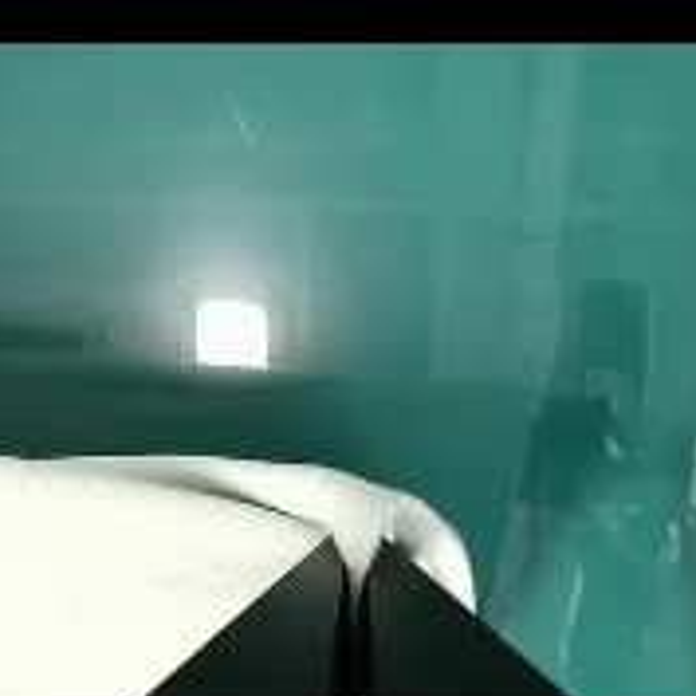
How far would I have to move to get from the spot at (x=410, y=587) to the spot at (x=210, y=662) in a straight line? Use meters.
0.039
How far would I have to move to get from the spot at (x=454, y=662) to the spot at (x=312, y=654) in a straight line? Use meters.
0.018
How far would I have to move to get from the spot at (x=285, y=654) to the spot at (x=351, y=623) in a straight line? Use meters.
0.034
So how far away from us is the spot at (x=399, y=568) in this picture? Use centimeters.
14.5
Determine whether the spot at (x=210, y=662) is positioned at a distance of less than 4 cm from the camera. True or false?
false
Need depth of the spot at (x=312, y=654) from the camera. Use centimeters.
11.4
